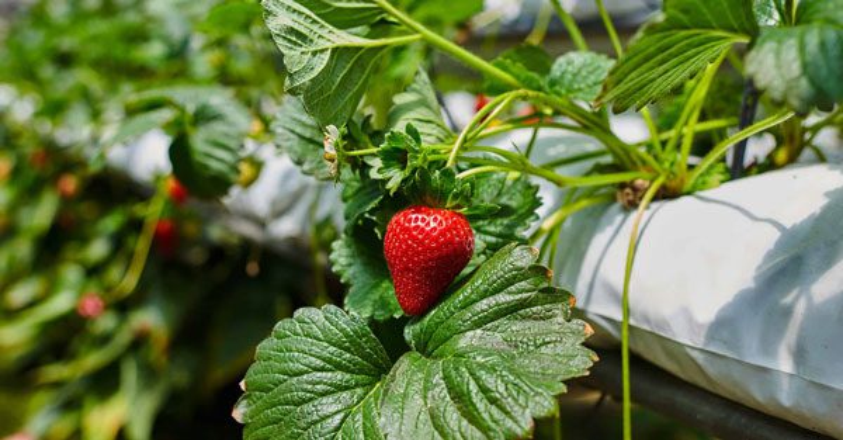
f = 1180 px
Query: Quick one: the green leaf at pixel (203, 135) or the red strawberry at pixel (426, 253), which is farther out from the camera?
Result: green leaf
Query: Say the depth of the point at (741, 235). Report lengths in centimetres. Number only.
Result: 42.8
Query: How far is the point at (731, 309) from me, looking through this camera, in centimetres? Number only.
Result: 41.7
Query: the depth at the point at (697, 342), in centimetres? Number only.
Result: 42.5
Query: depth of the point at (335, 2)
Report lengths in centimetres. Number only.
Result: 44.0
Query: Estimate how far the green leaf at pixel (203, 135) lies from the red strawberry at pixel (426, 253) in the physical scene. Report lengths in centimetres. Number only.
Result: 23.6
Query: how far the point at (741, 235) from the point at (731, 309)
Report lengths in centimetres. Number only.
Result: 2.9
